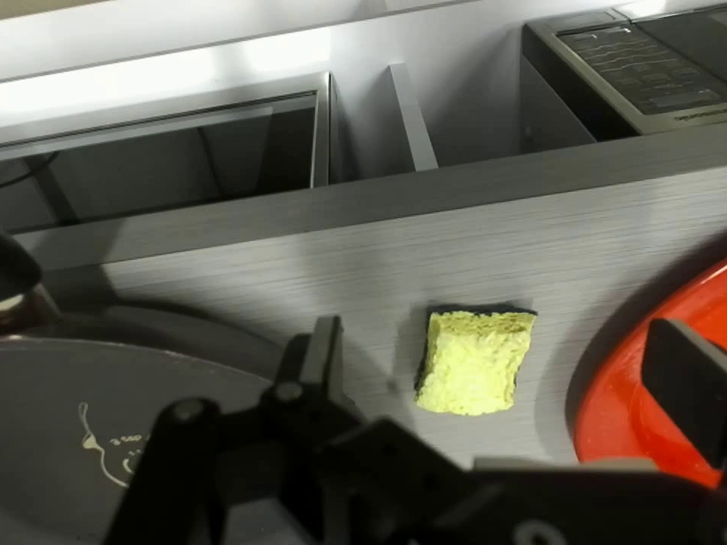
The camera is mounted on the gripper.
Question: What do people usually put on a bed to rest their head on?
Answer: A pillow

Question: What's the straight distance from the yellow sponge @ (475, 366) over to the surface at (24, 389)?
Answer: 23.8 centimetres

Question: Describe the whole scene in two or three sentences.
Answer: A wrist-mounted or hand-held camera looks down at a grey countertop, with dark gripper parts along the bottom edge. Several kitchen items sit on the counter, including a round dark pan-like item, a small yellow sponge and a shiny red dish. Behind the counter's edge are a white shelf area and what look like appliances with dark panels.

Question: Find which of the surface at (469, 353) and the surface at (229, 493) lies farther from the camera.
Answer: The surface at (469, 353)

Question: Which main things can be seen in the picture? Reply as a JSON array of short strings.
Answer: ["yellow sponge", "red dish", "round dark pan-like item", "grey countertop", "black gripper parts", "appliances with dark panels"]

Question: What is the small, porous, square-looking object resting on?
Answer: It is resting on the grey countertop.

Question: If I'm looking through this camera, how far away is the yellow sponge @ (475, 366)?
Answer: 28.0 centimetres

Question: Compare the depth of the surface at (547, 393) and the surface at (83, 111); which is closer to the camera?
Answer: The surface at (547, 393)

